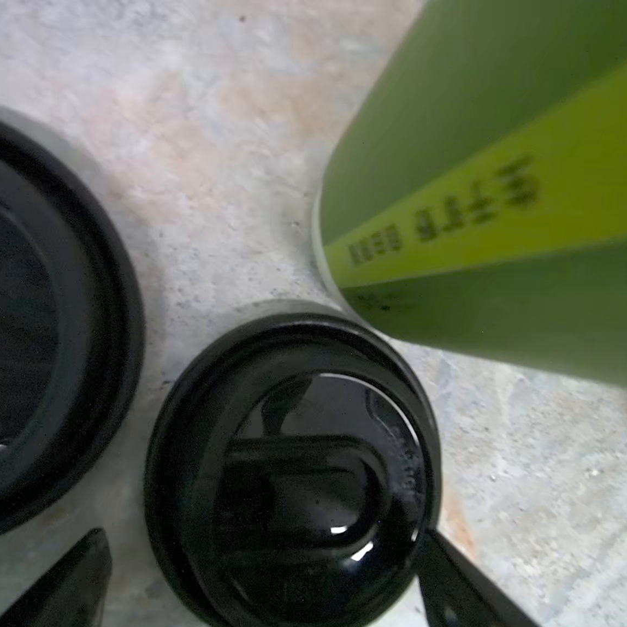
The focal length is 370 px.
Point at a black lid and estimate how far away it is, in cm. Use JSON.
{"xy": [293, 495], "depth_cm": 8.9}
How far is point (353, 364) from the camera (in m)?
0.096
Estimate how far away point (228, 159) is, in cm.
10.7
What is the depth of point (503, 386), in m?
0.130
